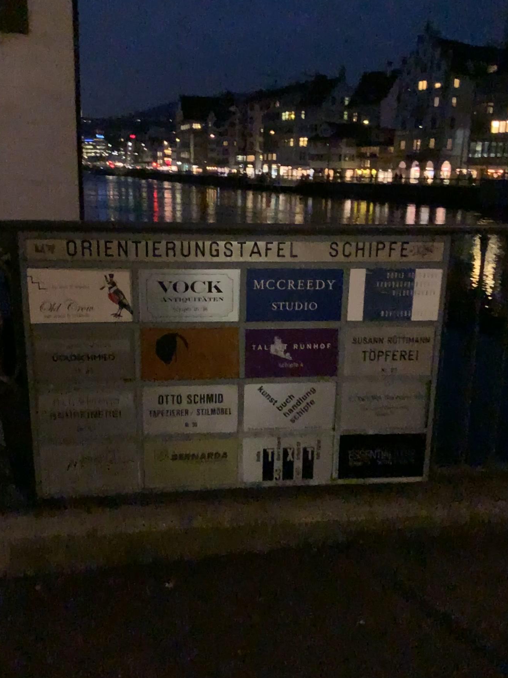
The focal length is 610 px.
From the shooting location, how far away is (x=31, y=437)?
6.83ft

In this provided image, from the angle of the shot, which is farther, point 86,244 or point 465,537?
point 465,537

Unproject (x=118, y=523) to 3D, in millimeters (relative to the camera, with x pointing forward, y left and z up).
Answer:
(2127, 470, -637)

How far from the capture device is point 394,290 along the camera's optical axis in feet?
6.83

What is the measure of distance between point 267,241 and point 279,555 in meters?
1.09

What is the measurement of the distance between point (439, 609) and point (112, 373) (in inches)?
50.3

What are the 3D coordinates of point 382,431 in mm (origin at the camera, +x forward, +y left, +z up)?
(2232, -470, -338)

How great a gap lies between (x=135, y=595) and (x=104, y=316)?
35.6 inches

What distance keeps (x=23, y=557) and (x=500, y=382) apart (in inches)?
71.4

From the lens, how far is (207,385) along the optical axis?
2.10 m

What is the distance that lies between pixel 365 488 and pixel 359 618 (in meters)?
0.52

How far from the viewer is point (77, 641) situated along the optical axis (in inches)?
70.7

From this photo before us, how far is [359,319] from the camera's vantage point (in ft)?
6.87

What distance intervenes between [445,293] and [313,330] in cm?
48

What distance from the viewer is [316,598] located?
6.35ft

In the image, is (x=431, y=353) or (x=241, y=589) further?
(x=431, y=353)

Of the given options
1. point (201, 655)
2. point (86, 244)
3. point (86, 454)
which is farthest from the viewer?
point (86, 454)

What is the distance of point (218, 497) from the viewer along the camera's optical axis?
220 cm

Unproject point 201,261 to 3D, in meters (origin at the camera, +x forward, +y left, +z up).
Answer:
(1.99, 0.17, 0.25)

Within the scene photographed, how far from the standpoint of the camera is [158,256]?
197cm

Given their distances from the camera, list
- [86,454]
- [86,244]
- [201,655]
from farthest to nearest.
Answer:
1. [86,454]
2. [86,244]
3. [201,655]

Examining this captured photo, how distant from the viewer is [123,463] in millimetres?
2138
